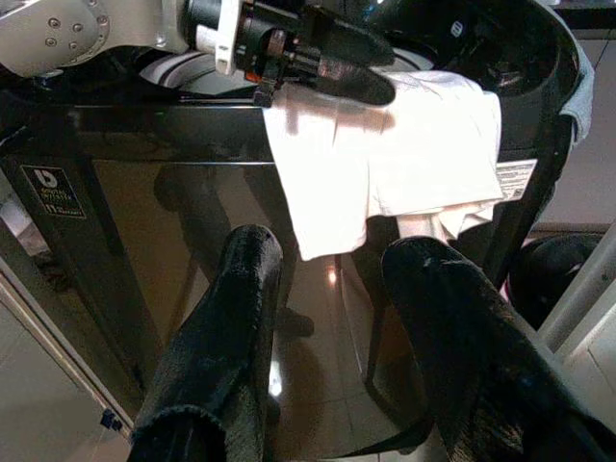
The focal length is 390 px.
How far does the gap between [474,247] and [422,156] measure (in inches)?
6.46

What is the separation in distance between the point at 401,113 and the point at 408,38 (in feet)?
1.111

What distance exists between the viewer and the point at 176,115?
12.68 inches

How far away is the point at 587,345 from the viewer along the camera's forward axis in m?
0.382

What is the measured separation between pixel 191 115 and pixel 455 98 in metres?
0.215

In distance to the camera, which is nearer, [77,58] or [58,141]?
[77,58]

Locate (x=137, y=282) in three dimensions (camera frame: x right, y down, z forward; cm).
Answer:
(-19.2, 6.5, 44.8)

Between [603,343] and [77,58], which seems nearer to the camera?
[77,58]

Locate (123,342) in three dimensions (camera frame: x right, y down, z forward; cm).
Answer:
(-24.5, 15.8, 52.8)

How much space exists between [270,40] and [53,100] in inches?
8.47

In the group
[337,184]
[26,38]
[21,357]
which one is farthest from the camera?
[21,357]

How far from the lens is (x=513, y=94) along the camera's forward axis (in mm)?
319

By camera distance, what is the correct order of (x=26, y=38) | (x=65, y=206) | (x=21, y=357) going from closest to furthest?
(x=26, y=38)
(x=65, y=206)
(x=21, y=357)

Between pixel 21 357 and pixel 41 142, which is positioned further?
pixel 21 357

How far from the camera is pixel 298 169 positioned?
31.5cm

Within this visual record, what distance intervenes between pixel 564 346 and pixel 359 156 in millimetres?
309

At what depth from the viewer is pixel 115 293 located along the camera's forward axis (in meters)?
0.464

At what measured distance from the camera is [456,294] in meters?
0.071

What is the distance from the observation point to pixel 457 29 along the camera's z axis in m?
0.482

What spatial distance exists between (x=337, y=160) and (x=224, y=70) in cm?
11.1

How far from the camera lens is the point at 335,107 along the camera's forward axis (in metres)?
0.305

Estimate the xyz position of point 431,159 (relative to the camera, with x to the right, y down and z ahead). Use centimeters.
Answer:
(10.0, -5.2, 30.2)

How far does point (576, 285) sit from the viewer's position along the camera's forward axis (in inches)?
15.02
